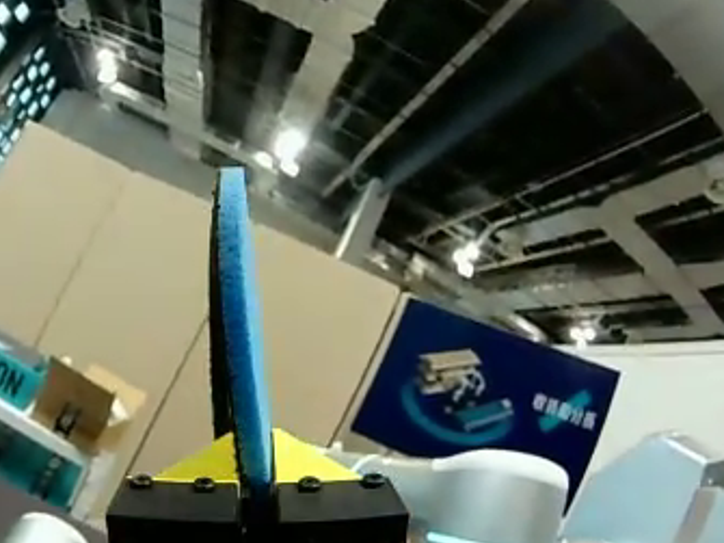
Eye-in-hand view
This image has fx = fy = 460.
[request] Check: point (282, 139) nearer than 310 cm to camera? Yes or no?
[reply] No
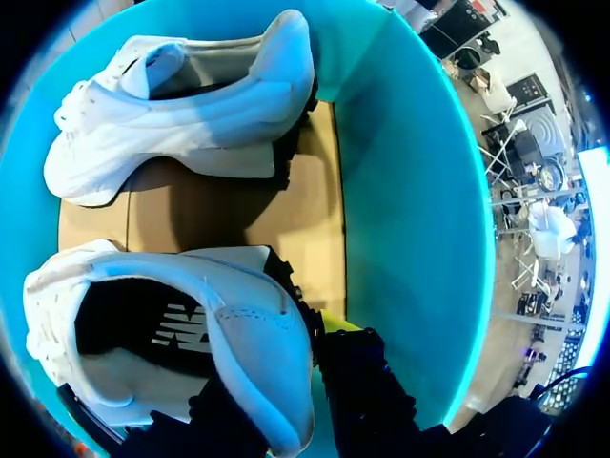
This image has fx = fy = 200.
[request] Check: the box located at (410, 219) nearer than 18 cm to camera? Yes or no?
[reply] Yes
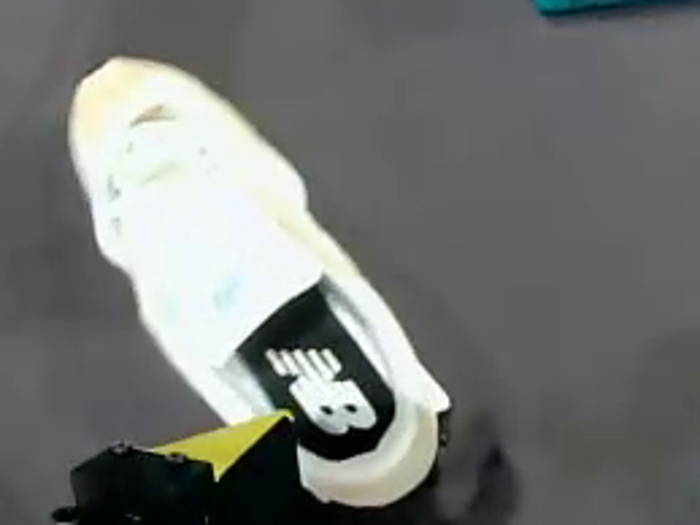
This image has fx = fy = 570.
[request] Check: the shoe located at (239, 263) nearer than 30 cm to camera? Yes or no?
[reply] Yes
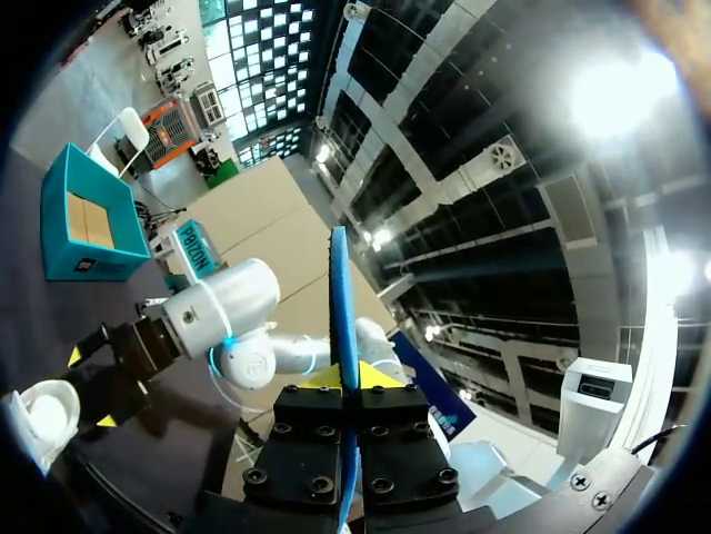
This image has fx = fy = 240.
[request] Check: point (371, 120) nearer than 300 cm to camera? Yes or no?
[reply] No
